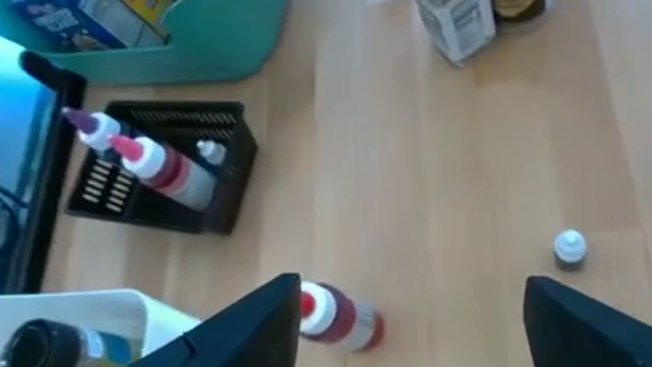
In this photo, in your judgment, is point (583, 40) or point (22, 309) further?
point (22, 309)

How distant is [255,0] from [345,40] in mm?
86

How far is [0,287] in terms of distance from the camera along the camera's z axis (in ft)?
5.654

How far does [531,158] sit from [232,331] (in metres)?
0.331

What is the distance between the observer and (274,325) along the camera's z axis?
3.33 inches

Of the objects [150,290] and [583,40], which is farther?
[150,290]

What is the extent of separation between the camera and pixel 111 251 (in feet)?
1.609

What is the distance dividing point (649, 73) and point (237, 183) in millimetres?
326

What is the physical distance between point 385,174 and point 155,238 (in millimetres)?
222

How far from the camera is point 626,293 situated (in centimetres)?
30.2

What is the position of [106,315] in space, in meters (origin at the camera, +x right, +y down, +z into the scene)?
(-0.177, 0.108, 0.421)

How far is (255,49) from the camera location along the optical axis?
1.586 feet

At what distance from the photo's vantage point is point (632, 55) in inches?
14.20

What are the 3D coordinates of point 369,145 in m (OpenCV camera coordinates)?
(0.037, -0.031, 0.422)

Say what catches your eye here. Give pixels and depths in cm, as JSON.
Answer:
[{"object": "red-capped bottle", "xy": [334, 318], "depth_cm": 28.8}]

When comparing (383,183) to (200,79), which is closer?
(383,183)

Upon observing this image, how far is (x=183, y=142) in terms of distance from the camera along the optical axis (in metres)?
0.489

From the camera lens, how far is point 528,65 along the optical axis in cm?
39.2
